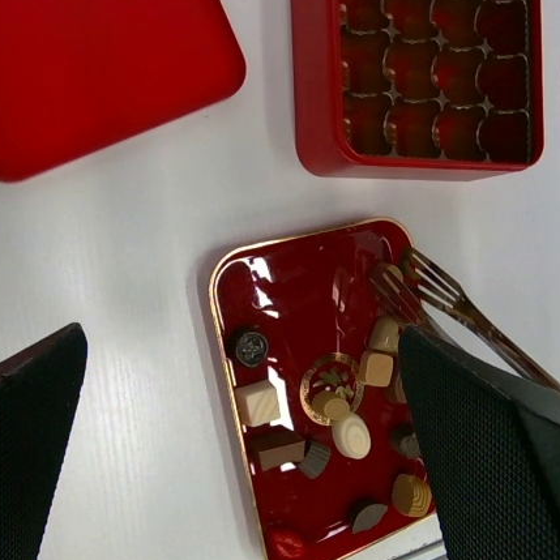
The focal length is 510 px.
Q: To center the gripper on the lid, go left or right?
A: left
Q: right of the claw: the shiny red tray at x=299, y=290? (yes/no)
A: yes
Q: What advance is still needed to bring the fingertips level with the lid in cm? Round it. Say it as you would aloud.
A: twenty-two centimetres
